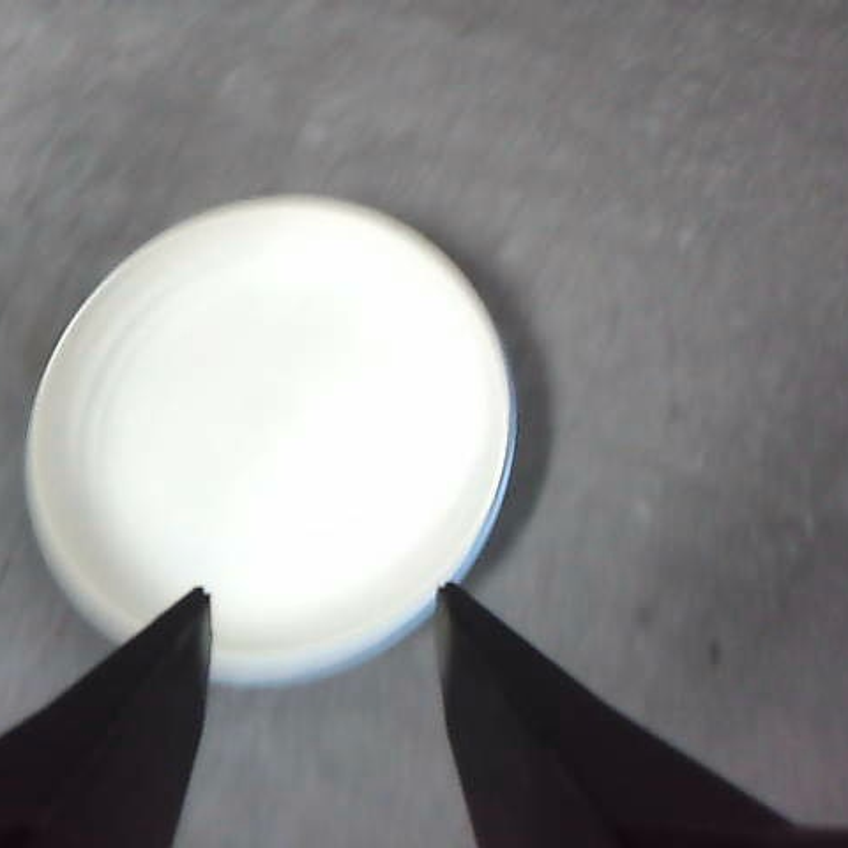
**Please estimate the fingertips' distance from the white plate located at 269,435. I need it in m. Just the number.**
0.226

